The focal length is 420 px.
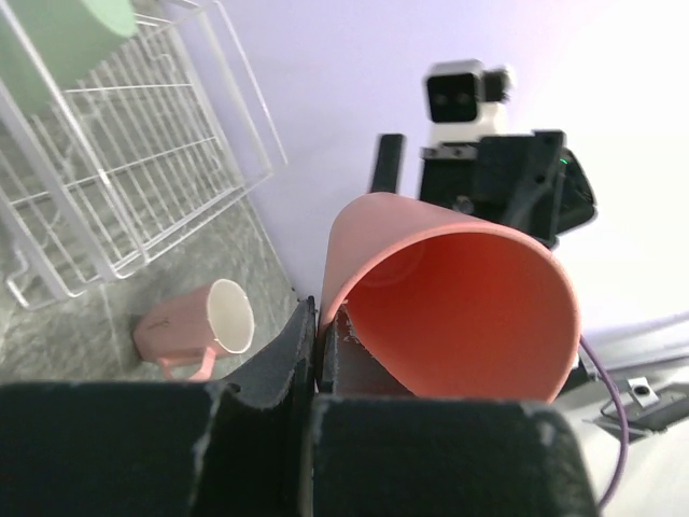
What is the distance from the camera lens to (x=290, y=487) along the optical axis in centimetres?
6.8

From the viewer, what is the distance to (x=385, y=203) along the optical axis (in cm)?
20.3

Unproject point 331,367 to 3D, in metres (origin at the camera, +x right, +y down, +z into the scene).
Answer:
(-0.003, 0.022, 0.089)

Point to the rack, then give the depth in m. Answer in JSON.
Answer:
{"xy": [140, 162], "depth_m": 0.551}

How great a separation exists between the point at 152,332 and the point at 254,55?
1.855 ft

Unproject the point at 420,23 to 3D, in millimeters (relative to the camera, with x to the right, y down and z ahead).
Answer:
(132, -408, 716)

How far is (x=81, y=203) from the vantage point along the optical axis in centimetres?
44.8

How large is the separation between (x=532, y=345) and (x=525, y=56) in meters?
0.72

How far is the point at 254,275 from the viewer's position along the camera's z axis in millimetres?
758

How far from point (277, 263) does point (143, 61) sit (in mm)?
418

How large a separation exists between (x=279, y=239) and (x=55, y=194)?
595 mm

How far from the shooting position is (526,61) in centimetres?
71.7

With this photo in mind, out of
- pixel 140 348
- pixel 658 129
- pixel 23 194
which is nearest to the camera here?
pixel 23 194

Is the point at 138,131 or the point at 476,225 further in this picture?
the point at 138,131

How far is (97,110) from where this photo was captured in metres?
0.51

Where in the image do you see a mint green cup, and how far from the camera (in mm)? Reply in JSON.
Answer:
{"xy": [65, 32], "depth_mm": 291}

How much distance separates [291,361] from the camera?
0.298 ft

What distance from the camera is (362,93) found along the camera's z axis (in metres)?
0.77

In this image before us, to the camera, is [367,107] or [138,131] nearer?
[138,131]
